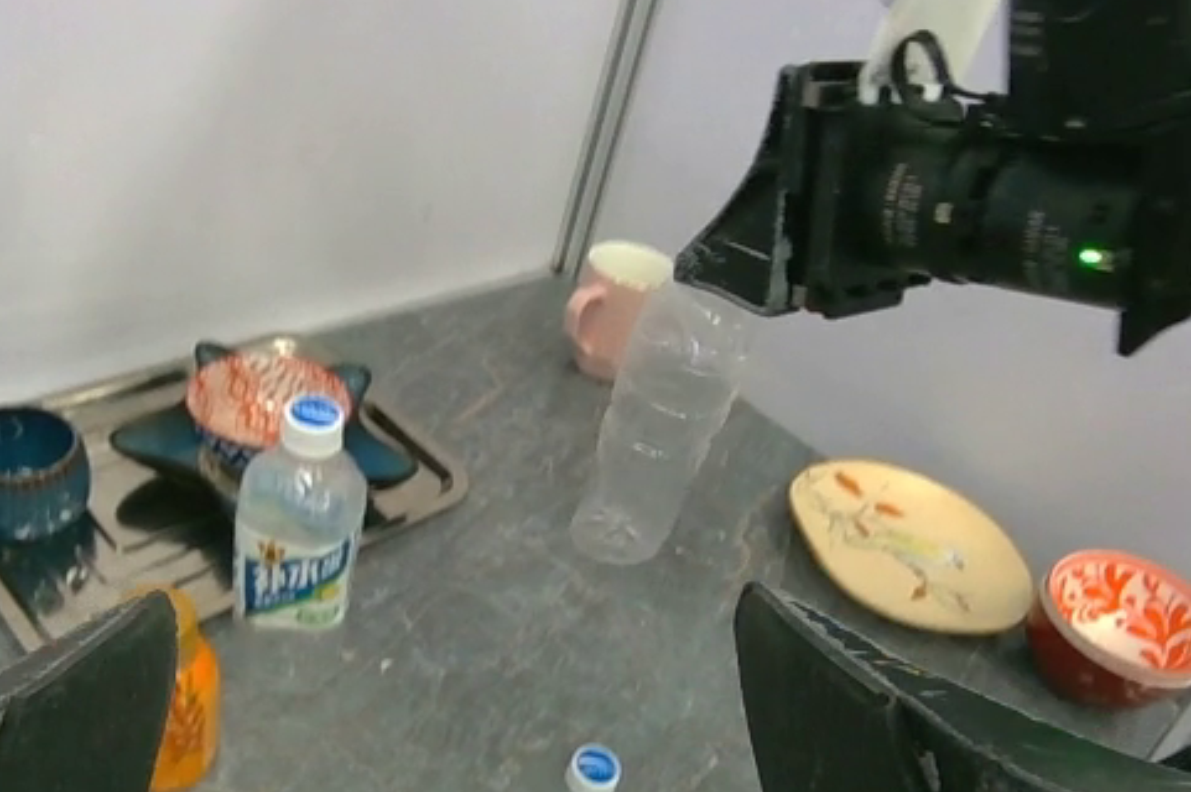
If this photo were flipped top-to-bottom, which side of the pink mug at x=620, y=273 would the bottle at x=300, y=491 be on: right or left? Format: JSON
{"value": "left"}
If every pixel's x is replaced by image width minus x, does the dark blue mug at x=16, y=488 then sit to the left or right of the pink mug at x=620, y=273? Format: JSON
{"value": "right"}
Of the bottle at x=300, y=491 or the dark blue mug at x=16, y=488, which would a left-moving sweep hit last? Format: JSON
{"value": "the dark blue mug"}
